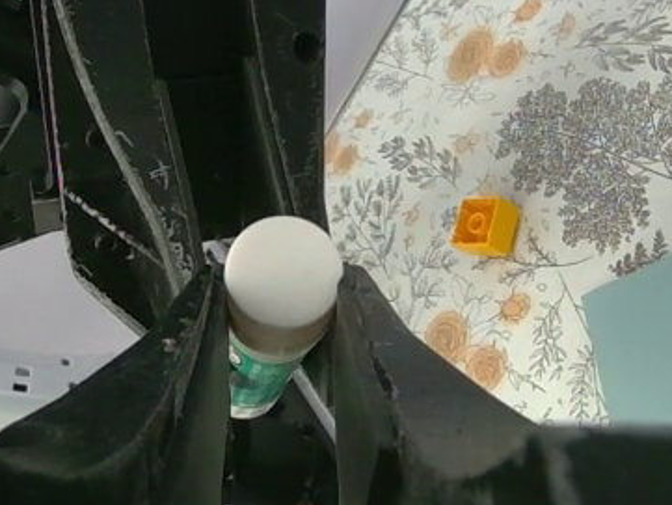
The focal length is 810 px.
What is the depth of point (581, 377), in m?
0.416
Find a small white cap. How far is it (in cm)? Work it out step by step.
Pixel: (285, 265)
Edge pixels: (226, 272), (341, 272)
Size in the image = 341 - 226 = 115 px
True size ≈ 1.9 cm
Depth = focal length · true size / size in the image = 810 · 1.9 / 115 = 13.4 cm
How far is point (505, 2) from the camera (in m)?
0.592
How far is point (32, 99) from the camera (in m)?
0.294
